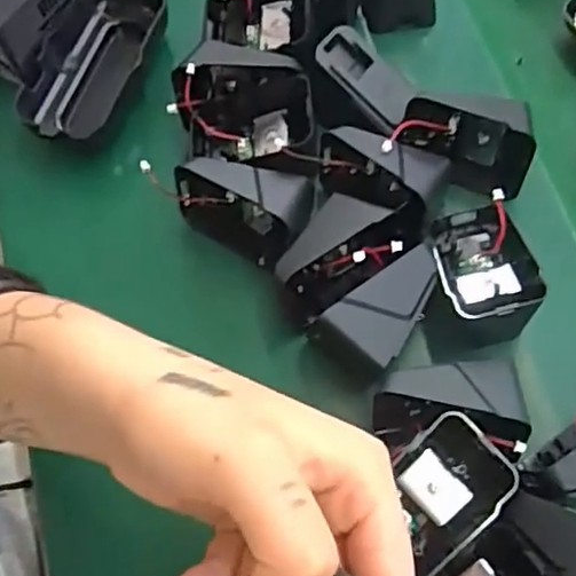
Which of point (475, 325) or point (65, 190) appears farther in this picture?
point (65, 190)

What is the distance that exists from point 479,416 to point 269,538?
140 millimetres

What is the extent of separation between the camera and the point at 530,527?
0.844 feet

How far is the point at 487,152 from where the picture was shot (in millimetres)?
371

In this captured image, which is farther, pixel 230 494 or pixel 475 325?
pixel 475 325

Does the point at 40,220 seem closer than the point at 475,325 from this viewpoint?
No

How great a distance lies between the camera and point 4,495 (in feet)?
1.280

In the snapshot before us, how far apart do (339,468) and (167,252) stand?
21.5 cm

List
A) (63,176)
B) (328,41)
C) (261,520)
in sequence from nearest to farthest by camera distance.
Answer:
(261,520), (328,41), (63,176)

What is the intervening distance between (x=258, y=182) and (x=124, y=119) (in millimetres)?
104

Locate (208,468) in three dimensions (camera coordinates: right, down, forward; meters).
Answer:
(-0.020, 0.047, 0.175)

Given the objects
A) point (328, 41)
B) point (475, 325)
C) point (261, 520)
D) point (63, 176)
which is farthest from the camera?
point (63, 176)

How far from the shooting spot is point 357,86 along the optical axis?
0.378m

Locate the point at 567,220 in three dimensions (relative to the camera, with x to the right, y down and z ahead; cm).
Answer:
(15.5, -3.7, 36.8)

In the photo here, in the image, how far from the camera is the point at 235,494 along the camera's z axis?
0.562ft

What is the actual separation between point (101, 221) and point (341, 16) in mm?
173

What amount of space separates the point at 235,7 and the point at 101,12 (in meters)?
0.082

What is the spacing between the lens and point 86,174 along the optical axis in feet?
1.350

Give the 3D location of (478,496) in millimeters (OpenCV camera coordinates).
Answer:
(80, 87, 269)

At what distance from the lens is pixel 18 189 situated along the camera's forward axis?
0.418 m

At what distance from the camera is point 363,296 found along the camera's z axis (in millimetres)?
307

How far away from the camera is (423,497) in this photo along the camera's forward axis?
0.272m

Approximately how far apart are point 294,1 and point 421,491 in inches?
10.94
